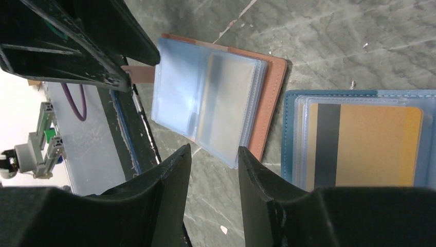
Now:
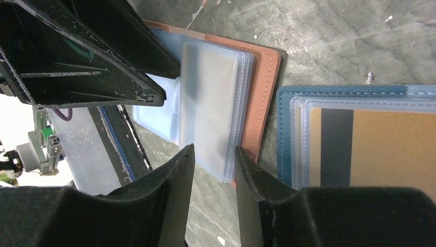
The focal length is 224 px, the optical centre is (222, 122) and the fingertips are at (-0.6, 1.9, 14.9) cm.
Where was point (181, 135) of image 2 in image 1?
[198, 131]
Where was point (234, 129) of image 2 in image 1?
[247, 123]
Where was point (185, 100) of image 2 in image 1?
[206, 100]
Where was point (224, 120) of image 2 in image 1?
[240, 115]
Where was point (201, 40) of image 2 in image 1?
[225, 52]
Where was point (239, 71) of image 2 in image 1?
[255, 74]
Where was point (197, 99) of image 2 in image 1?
[217, 98]
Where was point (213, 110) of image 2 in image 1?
[230, 108]
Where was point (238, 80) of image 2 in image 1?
[254, 81]
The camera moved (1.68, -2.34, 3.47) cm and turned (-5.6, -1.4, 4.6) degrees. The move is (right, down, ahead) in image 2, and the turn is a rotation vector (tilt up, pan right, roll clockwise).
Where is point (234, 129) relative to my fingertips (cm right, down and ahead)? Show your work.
In image 1: (247, 123)
Lens distortion: small
Corrected for the turn = (247, 123) rotated by (5.6, 1.4, -4.6) degrees = (252, 99)
Disparity in y = 99 - 129 = -30 px
Pixels from centre = 99 - 122 = -23 px
Depth = (focal length * move down - pixels from centre * move ahead) / disparity = (224 * (-2.34) - (-23) * 3.47) / (-30) = (-524.16 - (-79.81)) / (-30) = -444.35 / (-30) = 14.8 cm
Right of the camera = (x - centre x) * depth / focal length = (234 - 222) * 14.8 / 224 = 0.8 cm
Down from the camera = (y - centre y) * depth / focal length = (129 - 122) * 14.8 / 224 = 0.5 cm
From the fingertips = (right, down, depth) - fingertips = (0.8, 0.5, 14.8) - (-0.6, 1.9, 14.9) = (1.4, -1.4, -0.1) cm
Between the fingers? maybe
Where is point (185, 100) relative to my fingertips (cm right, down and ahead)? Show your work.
In image 1: (206, 100)
Lens distortion: small
Corrected for the turn = (206, 100) rotated by (5.6, 1.4, -4.6) degrees = (209, 79)
Disparity in x = 209 - 185 = 24 px
Pixels from centre = 209 - 222 = -13 px
Depth = (focal length * move right - pixels from centre * move ahead) / disparity = (224 * 1.68 - (-13) * 3.47) / 24 = (376.32 - (-45.11)) / 24 = 421.43 / 24 = 17.6 cm
Right of the camera = (x - centre x) * depth / focal length = (185 - 222) * 17.6 / 224 = -2.9 cm
Down from the camera = (y - centre y) * depth / focal length = (100 - 122) * 17.6 / 224 = -1.7 cm
From the fingertips = (right, down, depth) - fingertips = (-2.9, -1.7, 17.6) - (-0.6, 1.9, 14.9) = (-2.3, -3.6, 2.7) cm
Between the fingers? no
